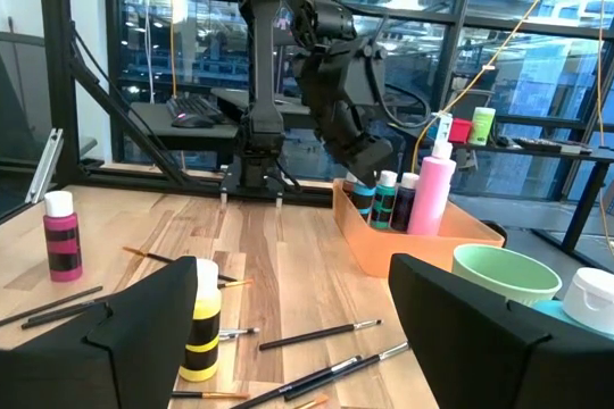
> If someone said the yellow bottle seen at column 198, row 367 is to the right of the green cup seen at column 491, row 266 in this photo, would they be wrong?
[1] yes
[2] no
1
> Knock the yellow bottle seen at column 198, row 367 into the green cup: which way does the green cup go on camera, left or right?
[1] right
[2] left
1
